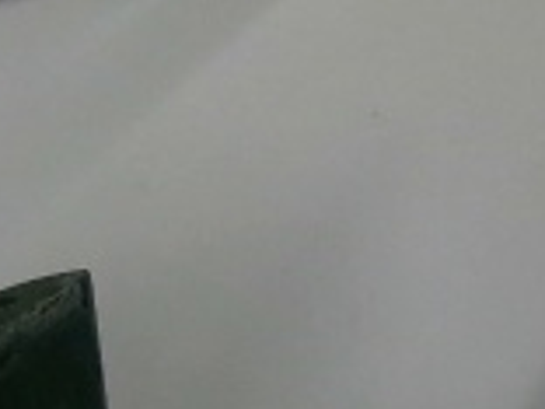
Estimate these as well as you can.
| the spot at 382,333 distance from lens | 15.6 cm. |
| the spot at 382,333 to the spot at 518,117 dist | 7.4 cm. |
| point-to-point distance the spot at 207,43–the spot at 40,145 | 5.1 cm. |
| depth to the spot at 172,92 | 19.9 cm. |
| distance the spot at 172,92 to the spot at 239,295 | 6.2 cm. |
